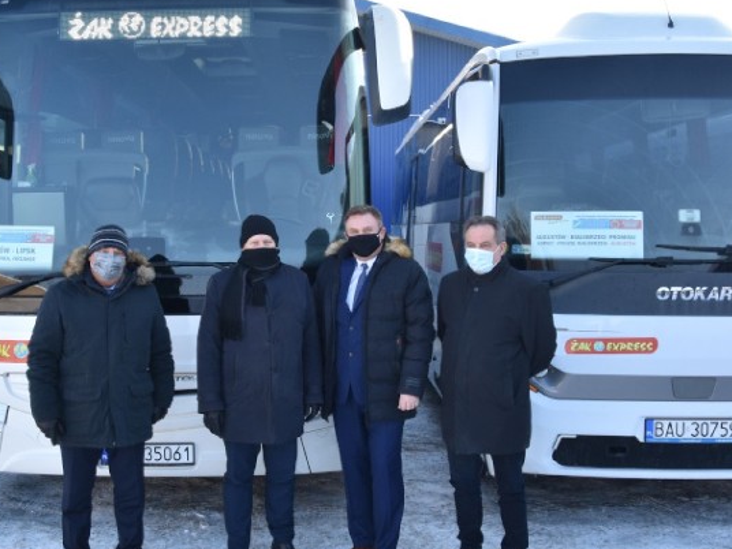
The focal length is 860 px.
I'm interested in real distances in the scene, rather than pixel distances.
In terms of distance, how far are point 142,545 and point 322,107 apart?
8.51ft

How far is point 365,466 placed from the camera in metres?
4.49

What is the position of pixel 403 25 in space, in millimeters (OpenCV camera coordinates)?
(197, -1319, 4563)

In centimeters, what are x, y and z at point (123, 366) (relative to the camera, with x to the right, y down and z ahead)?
(-116, 44, 406)

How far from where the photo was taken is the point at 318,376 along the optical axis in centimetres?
435

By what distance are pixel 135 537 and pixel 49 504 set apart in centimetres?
141

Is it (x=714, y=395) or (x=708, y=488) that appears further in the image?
(x=708, y=488)

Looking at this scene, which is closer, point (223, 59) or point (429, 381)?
point (223, 59)

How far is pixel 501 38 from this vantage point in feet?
62.1

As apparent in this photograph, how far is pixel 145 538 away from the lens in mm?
4864

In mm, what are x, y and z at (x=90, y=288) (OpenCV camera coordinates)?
(-1317, 69, 4041)

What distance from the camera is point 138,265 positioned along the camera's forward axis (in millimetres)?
4210

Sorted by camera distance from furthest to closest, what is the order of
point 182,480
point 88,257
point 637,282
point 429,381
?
point 429,381 > point 182,480 > point 637,282 > point 88,257

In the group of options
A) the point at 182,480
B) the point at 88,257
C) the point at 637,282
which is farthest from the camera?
the point at 182,480

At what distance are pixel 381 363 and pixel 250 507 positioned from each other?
3.29ft

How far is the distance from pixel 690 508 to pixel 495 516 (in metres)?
1.25

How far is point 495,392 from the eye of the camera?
4.22 meters

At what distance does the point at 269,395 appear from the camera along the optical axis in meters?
4.19

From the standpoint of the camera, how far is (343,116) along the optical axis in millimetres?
4817

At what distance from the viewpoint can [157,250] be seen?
4.57 m

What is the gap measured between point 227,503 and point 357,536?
2.35 feet

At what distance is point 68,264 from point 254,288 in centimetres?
90

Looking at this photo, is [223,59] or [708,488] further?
[708,488]
